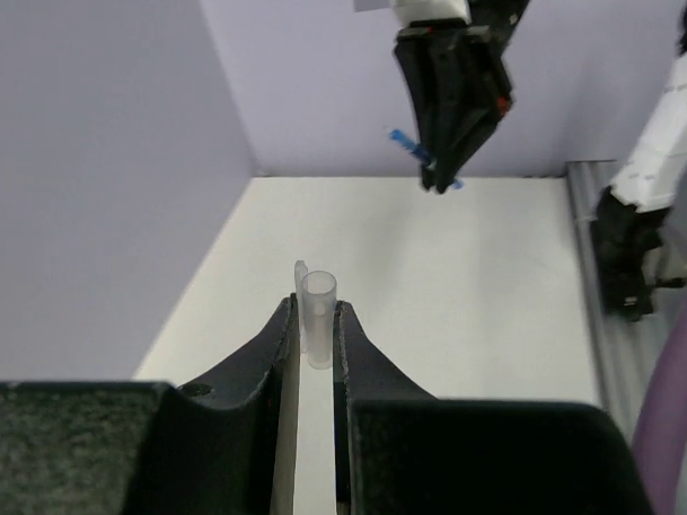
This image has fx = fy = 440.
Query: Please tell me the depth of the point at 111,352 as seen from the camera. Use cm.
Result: 67.7 cm
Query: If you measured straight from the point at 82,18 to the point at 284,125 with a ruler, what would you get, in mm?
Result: 473 mm
